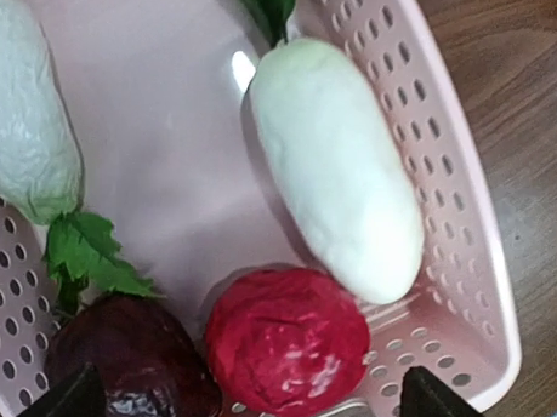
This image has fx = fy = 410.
the white radish at (335,181) left/right from fingers:
Right by 3.2 cm
the pink basket at (441,138) separation from fingertips:
10.6 cm
Wrist camera up/down from the tool axis toward the white radish at (335,181):
Up
